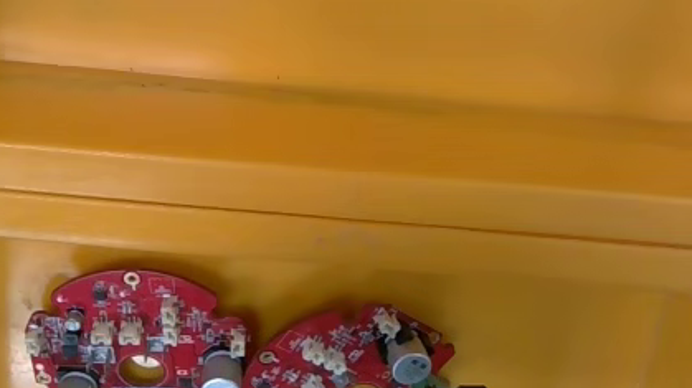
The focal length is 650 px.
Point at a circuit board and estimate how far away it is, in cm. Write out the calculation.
Position in the image: (156, 340)
Endpoints: (36, 312), (202, 367)
Apparent span = sqrt((202 - 36)**2 + (367 - 312)**2) = 175 px
Real span ~ 7.1 cm
Distance = focal length * real span / apparent span = 650 * 7.1 / 175 = 26.4 cm
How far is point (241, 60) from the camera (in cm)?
24.1
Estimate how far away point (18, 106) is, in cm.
20.7
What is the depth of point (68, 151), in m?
0.183
